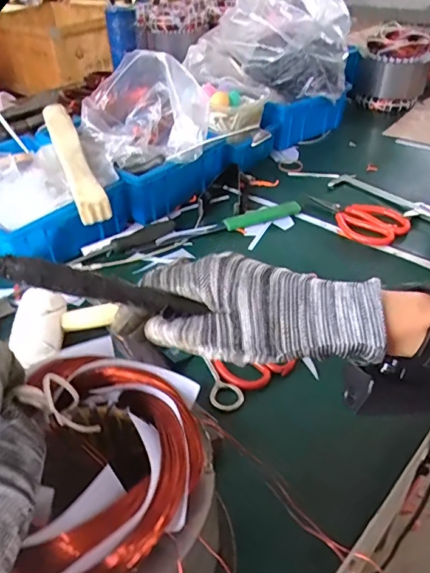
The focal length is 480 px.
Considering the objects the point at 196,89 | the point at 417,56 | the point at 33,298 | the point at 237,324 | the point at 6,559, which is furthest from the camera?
the point at 417,56

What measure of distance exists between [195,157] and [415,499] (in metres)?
0.936

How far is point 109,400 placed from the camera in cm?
32.3

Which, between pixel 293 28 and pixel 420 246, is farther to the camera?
pixel 293 28

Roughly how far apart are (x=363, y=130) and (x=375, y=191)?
0.266 m

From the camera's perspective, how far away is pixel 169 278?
0.291m

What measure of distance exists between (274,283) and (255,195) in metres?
0.544

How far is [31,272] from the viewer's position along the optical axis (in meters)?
0.246

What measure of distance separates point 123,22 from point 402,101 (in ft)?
1.997

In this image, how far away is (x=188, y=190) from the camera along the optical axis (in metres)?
0.775

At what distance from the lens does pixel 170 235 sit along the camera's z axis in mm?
731

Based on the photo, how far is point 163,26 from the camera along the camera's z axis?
3.691 feet

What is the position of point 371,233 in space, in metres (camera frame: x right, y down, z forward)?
(0.224, -0.076, 0.690)

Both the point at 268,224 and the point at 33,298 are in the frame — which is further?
the point at 268,224

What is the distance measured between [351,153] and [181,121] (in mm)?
369

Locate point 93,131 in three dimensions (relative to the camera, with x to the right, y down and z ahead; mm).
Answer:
(-193, -245, 760)

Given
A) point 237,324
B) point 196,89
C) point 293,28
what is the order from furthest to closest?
point 293,28 > point 196,89 > point 237,324

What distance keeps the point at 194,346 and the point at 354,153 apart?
0.772 metres

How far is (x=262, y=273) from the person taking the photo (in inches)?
11.08

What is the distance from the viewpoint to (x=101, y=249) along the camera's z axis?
0.686m

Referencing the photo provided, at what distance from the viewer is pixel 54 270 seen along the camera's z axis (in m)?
0.254

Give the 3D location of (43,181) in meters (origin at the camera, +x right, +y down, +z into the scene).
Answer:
(-0.249, -0.152, 0.696)

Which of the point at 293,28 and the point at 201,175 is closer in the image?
the point at 201,175
